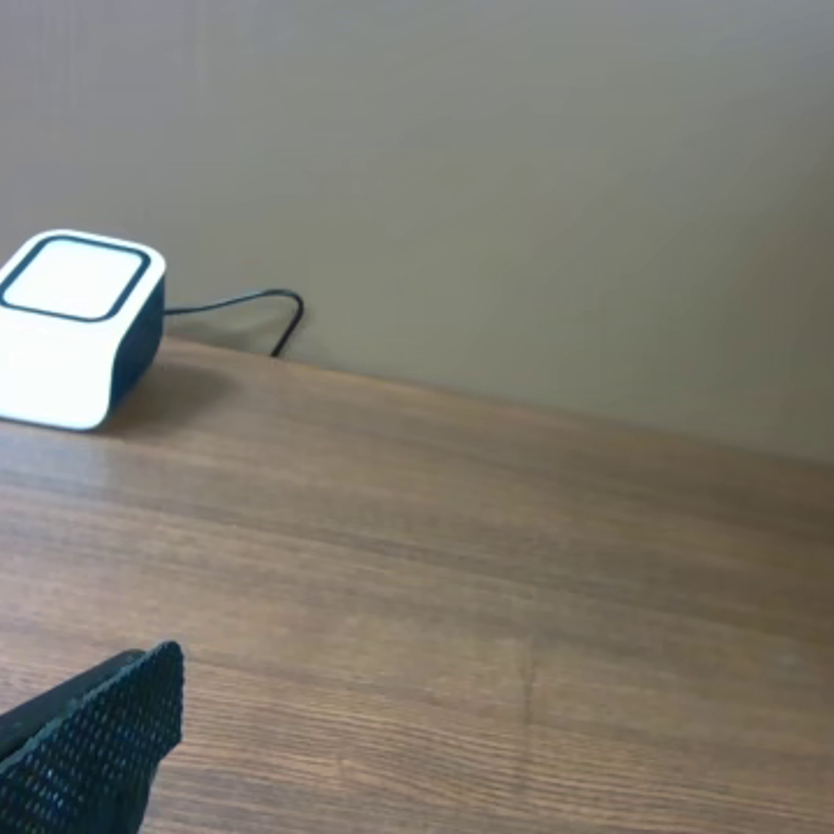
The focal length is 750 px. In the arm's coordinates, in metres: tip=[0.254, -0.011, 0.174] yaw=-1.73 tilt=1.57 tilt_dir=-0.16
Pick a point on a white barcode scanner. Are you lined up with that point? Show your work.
White barcode scanner: pixel (56, 337)
Where the gripper would land if lowered vertically: below the picture
Error right in the picture ≈ -0.256 m
Error up in the picture ≈ 0.345 m
Picture right, in the arm's axes = (cos(yaw), sin(yaw)) = (cos(-1.73), sin(-1.73)) = (-0.159, -0.987)
Picture up, in the arm's axes = (-sin(yaw), cos(yaw)) = (0.987, -0.159)
Move = error right × picture right + error up × picture up = -0.256 × (-0.159, -0.987) + 0.345 × (0.987, -0.159) = (0.381, 0.198) m
Target = tip + move = (0.254, -0.011) + (0.381, 0.198) = (0.635, 0.187) m
Distance to move = √(0.381² + 0.198²) = 0.429 m
Lined up (within 0.02 m)? 0.429 ≥ 0.02, so no
